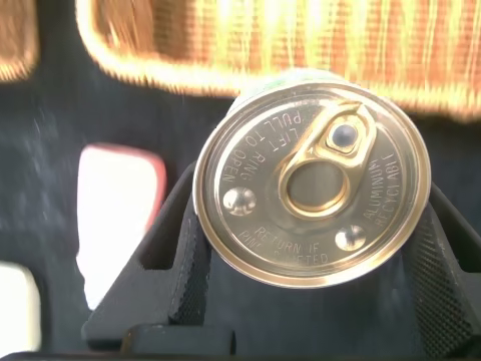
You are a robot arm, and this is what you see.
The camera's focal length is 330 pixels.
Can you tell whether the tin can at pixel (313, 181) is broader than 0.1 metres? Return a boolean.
False
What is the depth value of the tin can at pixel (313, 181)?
Around 9.6 centimetres
